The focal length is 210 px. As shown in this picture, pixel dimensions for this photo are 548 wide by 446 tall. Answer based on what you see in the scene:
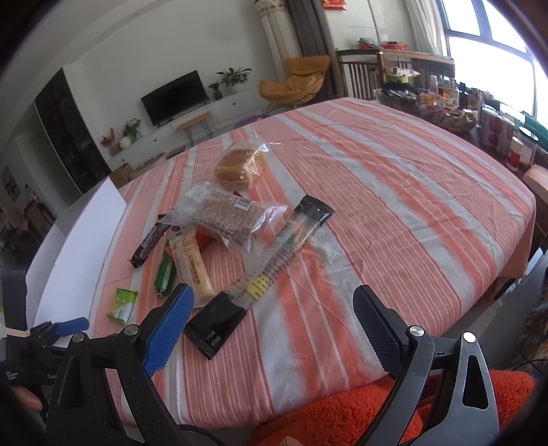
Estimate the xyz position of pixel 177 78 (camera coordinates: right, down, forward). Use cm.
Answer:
(-123.8, -196.6, 209.4)

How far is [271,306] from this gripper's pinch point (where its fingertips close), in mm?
72

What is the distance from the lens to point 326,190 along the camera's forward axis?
0.289m

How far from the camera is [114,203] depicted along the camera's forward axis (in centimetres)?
42.4

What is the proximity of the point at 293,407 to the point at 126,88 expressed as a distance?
338.8 cm

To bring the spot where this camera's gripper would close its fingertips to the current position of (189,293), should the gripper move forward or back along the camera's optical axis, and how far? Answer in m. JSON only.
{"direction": "back", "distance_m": 0.018}

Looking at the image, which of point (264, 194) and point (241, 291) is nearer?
point (241, 291)

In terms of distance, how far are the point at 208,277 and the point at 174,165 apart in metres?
0.474

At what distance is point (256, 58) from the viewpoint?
7.180 ft

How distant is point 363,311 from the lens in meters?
0.100

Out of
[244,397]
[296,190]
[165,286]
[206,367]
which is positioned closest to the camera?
[244,397]

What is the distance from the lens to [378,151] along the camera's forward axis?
330 millimetres

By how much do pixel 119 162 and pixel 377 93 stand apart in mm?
3210

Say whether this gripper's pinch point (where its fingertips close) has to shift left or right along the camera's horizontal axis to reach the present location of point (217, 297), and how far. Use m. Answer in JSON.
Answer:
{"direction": "left", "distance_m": 0.053}

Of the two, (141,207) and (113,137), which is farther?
(113,137)

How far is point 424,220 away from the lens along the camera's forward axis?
0.667 feet

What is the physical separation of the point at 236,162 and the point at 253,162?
1.10 inches

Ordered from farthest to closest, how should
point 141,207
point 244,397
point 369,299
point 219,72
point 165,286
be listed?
point 219,72, point 141,207, point 165,286, point 244,397, point 369,299

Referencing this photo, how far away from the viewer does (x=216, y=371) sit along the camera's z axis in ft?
0.507

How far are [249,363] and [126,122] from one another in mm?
3318

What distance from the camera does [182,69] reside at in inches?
80.65

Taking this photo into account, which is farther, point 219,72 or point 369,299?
point 219,72

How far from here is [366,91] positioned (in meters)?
1.663

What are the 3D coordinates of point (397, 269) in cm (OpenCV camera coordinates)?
(12.3, 4.1, 17.7)

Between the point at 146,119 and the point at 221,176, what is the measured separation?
9.694 ft

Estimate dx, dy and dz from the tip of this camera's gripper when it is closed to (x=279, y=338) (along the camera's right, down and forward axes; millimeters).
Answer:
(6, 60, 36)

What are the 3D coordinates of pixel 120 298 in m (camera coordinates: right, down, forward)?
(-0.216, 0.102, 0.234)
